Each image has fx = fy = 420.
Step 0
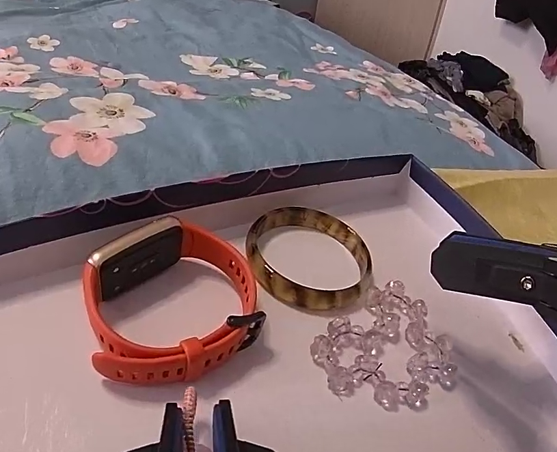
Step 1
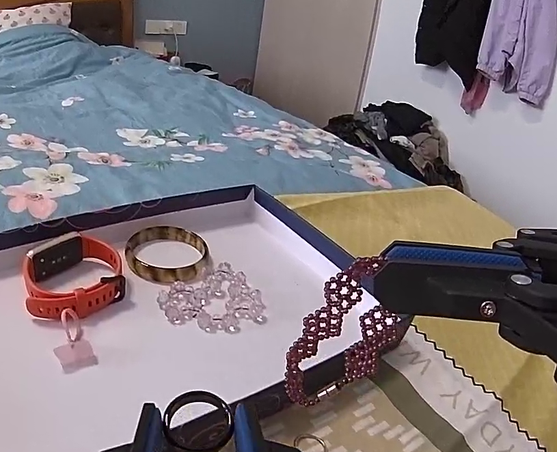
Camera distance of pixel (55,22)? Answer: ~1.627 m
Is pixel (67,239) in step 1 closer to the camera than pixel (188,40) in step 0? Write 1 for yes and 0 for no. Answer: 1
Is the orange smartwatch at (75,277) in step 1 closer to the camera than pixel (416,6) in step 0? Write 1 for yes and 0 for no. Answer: 1
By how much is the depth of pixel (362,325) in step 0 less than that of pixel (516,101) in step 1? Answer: 1.267 m
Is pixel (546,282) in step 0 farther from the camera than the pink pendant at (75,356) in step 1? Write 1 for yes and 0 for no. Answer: 0
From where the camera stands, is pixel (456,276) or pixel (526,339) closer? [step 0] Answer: Pixel (456,276)
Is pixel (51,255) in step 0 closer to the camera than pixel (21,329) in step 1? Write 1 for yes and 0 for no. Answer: 1
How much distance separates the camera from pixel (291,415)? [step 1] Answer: ~0.210 m
